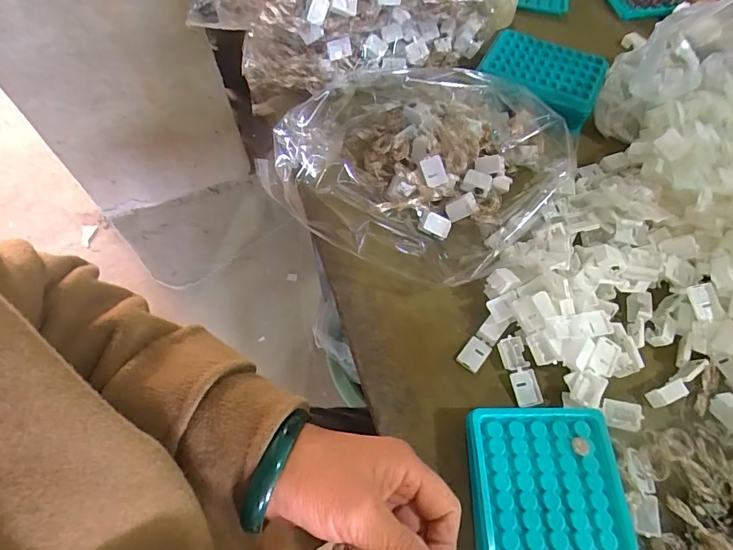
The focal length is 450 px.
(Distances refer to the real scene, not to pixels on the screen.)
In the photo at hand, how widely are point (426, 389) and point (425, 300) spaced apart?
80 millimetres

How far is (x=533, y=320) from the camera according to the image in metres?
0.359

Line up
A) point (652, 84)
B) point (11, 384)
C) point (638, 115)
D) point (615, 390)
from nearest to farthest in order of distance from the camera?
point (11, 384), point (615, 390), point (652, 84), point (638, 115)

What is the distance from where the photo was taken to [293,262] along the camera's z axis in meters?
1.184

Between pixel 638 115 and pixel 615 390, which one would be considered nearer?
pixel 615 390

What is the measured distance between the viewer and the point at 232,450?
24.1 centimetres

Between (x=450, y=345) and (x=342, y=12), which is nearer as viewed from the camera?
(x=450, y=345)

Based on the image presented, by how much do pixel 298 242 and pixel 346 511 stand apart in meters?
0.982

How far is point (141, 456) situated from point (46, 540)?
4.3 cm

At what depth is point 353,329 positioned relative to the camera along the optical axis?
379 millimetres

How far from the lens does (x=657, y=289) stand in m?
0.394

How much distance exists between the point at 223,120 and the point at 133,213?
1.292 ft

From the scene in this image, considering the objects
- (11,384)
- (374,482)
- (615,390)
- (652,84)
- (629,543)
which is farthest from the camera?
(652,84)

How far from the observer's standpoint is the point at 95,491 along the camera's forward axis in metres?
0.184

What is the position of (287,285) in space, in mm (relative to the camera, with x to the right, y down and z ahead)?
(-208, 29, 1192)

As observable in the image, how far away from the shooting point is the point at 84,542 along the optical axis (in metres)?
0.178

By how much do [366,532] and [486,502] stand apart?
11.3 cm

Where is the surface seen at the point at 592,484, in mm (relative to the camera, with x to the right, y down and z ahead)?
(151, 140, 300)

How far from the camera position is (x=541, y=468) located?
30.7 cm

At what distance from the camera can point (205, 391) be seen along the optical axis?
0.834ft

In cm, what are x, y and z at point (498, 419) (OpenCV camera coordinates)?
(9.5, 10.3, 32.2)

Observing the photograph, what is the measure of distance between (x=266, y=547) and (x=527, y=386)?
0.279 m

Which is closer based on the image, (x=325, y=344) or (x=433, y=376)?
(x=433, y=376)
